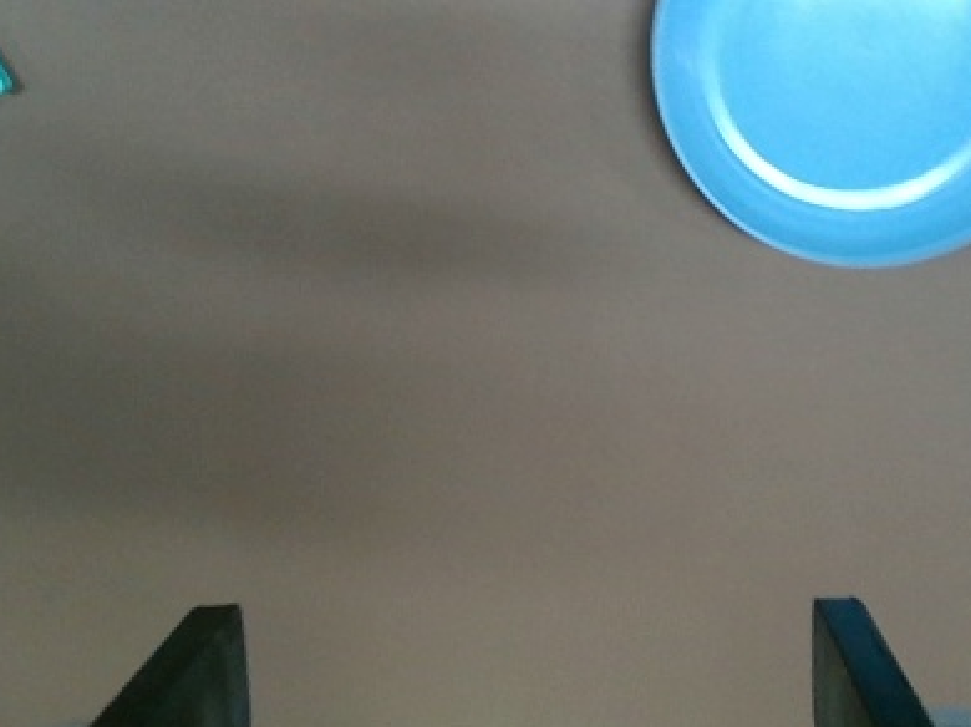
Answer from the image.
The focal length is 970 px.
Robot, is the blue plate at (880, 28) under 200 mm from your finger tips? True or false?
False.
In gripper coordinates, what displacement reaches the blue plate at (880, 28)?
Right 144 mm, up 134 mm, forward 292 mm.
